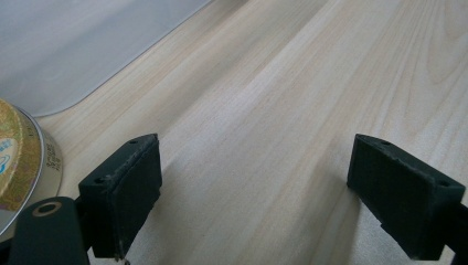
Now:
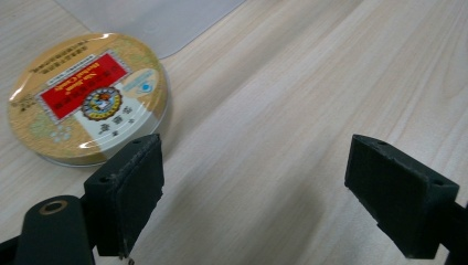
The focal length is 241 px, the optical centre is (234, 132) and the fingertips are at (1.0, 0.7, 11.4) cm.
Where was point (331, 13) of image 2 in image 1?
[276, 34]
